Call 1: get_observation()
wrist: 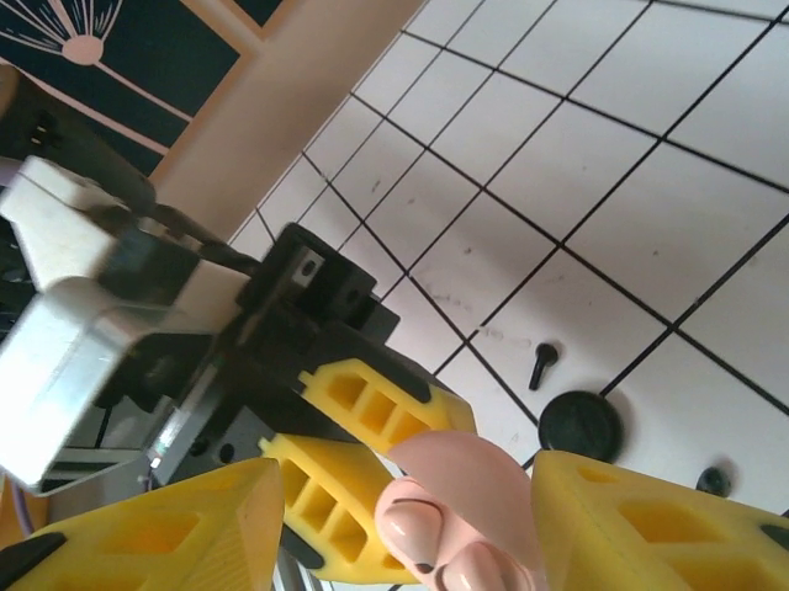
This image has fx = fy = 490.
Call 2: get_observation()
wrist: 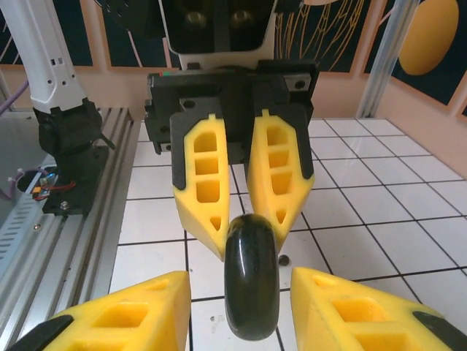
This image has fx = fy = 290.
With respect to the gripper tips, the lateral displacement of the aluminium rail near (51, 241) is twenty-seven centimetres to the left.
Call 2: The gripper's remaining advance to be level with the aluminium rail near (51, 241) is twenty-six centimetres.
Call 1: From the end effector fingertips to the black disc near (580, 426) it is twenty-two centimetres.
